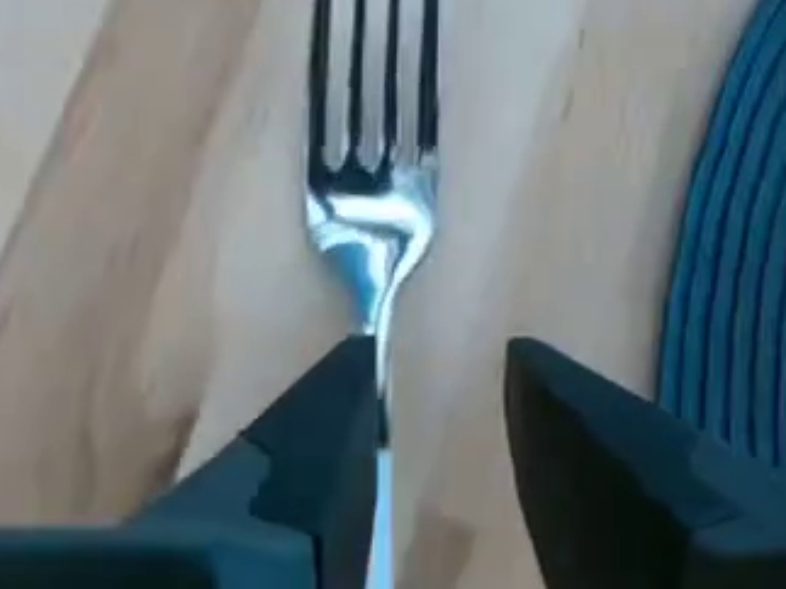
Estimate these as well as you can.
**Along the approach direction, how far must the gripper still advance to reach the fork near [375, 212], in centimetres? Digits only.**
5

